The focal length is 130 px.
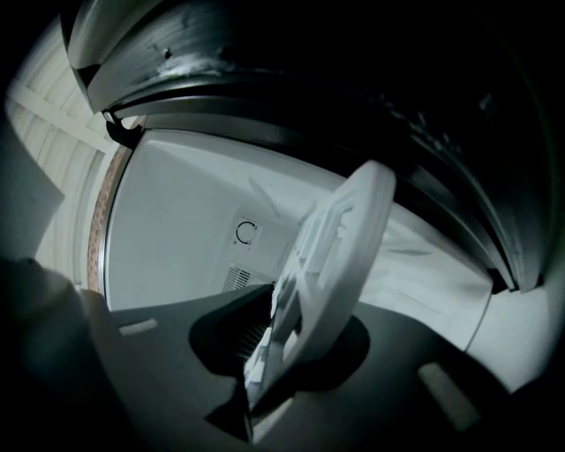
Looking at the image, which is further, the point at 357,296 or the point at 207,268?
the point at 207,268

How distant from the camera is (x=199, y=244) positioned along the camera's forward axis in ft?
0.881

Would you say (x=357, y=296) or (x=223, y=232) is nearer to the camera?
(x=357, y=296)

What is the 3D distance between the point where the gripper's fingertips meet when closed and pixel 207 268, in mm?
229

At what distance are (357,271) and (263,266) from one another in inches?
9.51

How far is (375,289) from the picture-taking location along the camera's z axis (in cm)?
24.4

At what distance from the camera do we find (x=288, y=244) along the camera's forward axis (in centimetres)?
26.4

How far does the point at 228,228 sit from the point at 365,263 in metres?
0.267

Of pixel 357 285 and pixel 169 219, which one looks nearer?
pixel 357 285

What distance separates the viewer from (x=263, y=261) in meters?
0.264

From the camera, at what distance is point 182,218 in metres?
0.271

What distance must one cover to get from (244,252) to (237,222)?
0.064m

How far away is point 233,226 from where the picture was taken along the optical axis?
0.269m

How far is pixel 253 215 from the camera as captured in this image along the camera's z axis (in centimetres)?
26.9

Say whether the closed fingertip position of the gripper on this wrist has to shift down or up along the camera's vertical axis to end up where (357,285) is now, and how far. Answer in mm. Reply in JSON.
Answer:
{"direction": "up", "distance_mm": 30}

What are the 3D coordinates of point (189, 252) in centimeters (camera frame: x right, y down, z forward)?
(-21.6, 6.9, 27.0)

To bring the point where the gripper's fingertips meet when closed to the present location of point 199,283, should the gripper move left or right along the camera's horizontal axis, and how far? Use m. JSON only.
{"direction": "left", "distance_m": 0.184}

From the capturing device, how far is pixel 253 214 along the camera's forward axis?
10.58 inches

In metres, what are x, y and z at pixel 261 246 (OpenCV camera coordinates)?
(-0.042, 0.049, 0.266)

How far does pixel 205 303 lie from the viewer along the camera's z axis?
0.199 ft

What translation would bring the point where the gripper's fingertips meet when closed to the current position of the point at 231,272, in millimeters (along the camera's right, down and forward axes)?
(-101, 54, 159)

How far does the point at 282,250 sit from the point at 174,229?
265 millimetres

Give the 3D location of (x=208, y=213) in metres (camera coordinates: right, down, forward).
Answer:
(-0.160, -0.020, 0.268)

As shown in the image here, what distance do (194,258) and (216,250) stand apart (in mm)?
66

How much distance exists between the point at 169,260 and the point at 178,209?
5.28 inches
